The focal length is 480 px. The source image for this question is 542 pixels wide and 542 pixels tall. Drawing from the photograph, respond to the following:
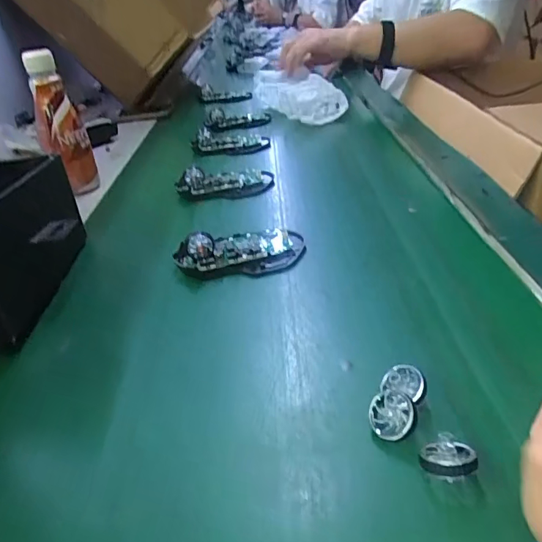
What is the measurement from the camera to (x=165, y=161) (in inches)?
28.82

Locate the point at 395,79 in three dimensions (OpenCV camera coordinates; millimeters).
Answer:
(304, -468, 1168)

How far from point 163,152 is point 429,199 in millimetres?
433

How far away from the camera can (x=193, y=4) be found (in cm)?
101.9

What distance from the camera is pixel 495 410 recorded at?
264 millimetres

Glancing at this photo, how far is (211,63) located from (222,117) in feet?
6.720

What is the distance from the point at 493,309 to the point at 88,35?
1077mm

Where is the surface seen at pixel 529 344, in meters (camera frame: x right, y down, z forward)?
(0.163, 0.046, 0.301)

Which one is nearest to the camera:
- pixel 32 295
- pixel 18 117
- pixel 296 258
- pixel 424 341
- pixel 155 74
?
pixel 424 341

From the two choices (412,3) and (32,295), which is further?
(412,3)

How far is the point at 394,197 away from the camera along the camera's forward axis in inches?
20.48

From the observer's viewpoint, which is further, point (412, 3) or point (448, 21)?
point (412, 3)

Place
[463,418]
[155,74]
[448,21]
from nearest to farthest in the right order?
[463,418], [448,21], [155,74]

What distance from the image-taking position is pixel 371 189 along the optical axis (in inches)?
21.81

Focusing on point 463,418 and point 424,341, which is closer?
point 463,418

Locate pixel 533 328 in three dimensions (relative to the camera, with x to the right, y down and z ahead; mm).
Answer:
(173, 38, 316)

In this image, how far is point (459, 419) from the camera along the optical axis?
0.261 m

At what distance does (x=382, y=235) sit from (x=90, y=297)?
0.279 meters

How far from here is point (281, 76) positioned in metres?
0.942

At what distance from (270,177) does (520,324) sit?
37.1 cm

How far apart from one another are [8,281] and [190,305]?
0.895 feet

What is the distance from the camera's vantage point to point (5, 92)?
0.779 m

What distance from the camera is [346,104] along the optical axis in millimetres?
840
